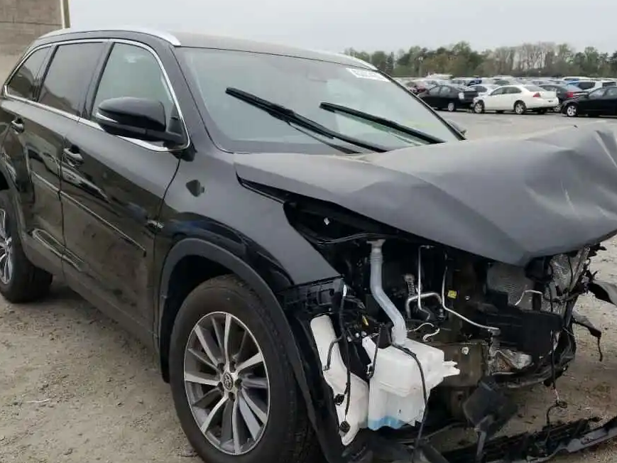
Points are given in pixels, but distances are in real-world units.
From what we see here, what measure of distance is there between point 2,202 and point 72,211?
151 cm

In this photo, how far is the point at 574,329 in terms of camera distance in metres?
4.78

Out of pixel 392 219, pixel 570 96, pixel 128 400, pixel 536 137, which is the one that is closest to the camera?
pixel 392 219

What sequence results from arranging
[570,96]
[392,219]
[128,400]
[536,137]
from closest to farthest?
[392,219] < [536,137] < [128,400] < [570,96]

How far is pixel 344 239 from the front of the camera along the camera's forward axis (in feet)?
8.25

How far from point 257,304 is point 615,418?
1.86m

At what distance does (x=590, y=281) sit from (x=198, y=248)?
2053 mm

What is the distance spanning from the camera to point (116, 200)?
351 centimetres

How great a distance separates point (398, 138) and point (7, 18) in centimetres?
3294

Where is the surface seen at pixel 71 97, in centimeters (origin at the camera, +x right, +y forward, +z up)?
(-148, 431, 83)

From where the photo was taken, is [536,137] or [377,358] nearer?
[377,358]

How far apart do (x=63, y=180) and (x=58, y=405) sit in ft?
4.25

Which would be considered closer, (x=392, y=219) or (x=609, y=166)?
(x=392, y=219)

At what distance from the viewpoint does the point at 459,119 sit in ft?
94.3

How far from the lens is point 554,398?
376 cm

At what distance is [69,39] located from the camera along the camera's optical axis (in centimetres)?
465

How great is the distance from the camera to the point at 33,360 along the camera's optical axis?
434cm

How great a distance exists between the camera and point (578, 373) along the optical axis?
13.3 feet

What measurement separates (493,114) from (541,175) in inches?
1233

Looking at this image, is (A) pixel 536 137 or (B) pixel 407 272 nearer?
(B) pixel 407 272

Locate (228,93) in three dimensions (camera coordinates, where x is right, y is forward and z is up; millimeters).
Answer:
(-403, 3463, 695)

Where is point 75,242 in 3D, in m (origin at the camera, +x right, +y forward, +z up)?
(-1.35, 4.00, -0.06)

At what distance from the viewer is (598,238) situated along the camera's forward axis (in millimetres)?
2712
